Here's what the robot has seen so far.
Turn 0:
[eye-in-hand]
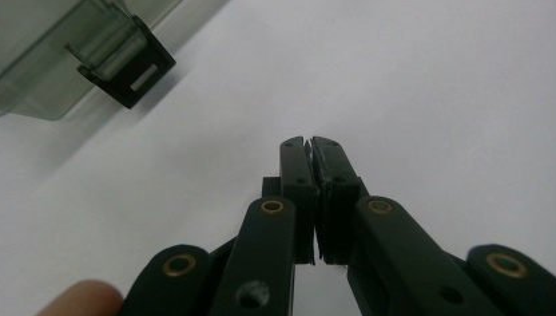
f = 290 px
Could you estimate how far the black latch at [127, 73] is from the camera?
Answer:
105 millimeters
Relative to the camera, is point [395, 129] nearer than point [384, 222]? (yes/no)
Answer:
no
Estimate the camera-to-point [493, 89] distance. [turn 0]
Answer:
153 millimeters
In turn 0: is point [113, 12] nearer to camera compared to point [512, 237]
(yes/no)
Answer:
yes
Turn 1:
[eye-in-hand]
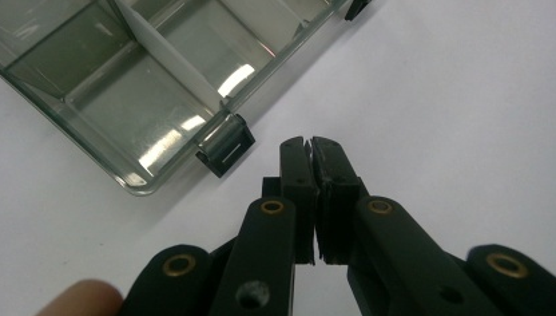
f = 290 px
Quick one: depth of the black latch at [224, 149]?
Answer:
137 millimeters
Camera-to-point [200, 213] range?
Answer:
153 millimeters
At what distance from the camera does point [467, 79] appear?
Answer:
193 millimeters
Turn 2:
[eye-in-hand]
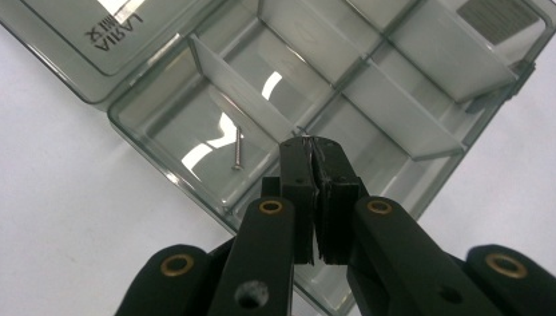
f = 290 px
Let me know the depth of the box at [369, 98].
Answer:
158 millimeters
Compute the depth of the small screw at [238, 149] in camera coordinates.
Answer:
162 millimeters
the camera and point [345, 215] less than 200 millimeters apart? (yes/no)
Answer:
yes
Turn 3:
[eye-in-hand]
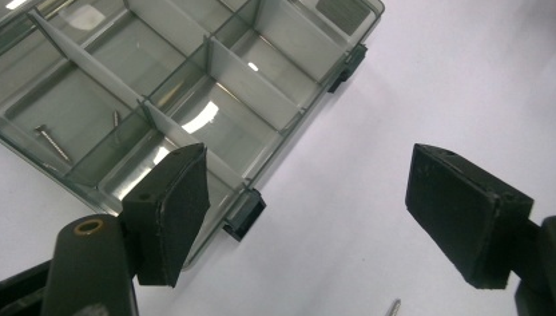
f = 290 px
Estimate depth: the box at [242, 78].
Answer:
166 millimeters
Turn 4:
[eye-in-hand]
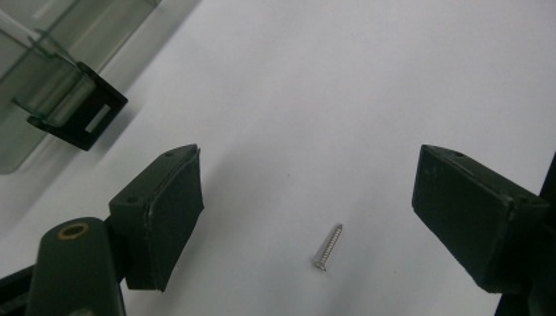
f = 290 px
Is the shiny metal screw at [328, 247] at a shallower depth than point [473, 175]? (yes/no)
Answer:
no
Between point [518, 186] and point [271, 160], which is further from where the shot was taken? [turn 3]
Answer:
point [518, 186]
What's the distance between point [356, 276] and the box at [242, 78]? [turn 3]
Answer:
146 millimeters
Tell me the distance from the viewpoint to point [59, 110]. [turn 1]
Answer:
140 millimeters
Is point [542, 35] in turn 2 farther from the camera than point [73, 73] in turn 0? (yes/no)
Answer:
yes
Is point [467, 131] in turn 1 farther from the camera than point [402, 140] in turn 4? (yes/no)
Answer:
yes
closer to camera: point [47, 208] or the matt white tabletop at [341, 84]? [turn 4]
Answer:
point [47, 208]
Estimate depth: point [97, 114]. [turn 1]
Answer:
145 millimeters
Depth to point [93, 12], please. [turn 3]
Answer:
178 millimeters
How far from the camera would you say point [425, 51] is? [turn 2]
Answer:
171 millimeters
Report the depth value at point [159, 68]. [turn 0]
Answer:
116 millimeters
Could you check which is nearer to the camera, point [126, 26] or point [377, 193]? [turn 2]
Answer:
point [126, 26]
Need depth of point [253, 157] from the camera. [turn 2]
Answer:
163 millimeters
